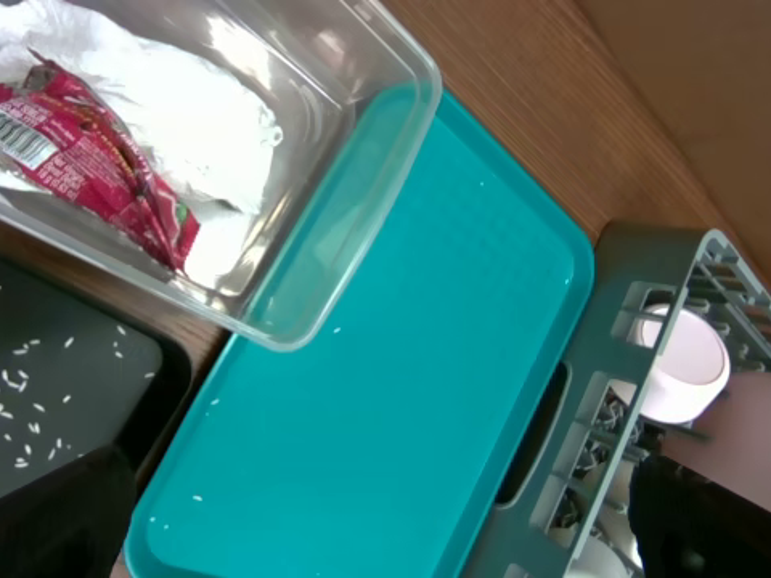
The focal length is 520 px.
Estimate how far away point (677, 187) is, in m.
0.619
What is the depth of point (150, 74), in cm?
27.9
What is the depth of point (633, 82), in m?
0.551
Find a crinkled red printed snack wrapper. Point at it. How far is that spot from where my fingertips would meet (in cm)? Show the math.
Where the fingertips would meet: pixel (379, 475), depth ≈ 9.5 cm
Crinkled red printed snack wrapper: pixel (66, 143), depth ≈ 25.0 cm
Ahead = object depth - fingertip depth = 25.0 - 9.5 = 15.5 cm
Right of the fingertips ≈ -15.3 cm
Down from the fingertips ≈ -10.5 cm
Straight-line distance = √(ahead² + right² + down²) = √(15.5² + (-15.3)² + (-10.5)²) = 24.2 cm
